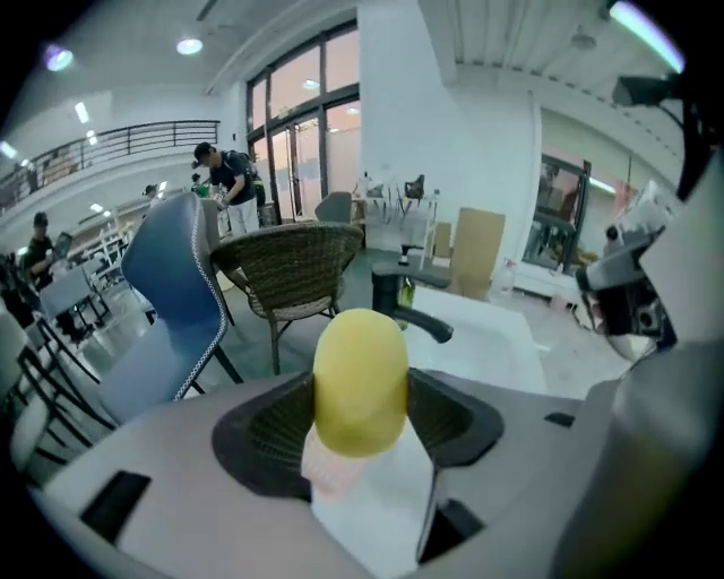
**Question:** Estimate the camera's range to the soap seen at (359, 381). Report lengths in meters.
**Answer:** About 0.098 meters

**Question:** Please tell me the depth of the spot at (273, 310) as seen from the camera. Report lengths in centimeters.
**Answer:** About 51.2 centimeters

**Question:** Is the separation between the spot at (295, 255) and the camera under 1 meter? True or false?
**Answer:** True

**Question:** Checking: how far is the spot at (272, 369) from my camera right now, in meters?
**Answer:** About 0.762 meters

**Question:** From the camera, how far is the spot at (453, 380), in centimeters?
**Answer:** About 8.3 centimeters

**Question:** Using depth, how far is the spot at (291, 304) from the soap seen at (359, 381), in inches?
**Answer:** About 18.2 inches

